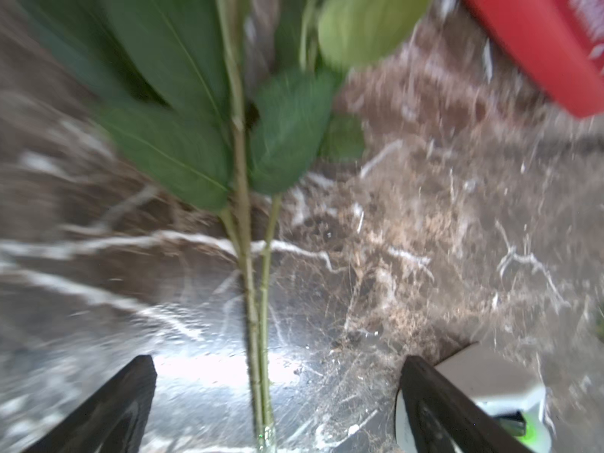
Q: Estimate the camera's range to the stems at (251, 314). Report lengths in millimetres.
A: 143 mm
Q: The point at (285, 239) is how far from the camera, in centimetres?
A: 14.8 cm
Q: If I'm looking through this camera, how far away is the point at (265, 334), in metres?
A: 0.149 m
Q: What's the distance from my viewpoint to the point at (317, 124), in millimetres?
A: 117 mm
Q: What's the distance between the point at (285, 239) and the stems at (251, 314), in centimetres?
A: 4.5 cm
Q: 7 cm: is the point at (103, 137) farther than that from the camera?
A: Yes
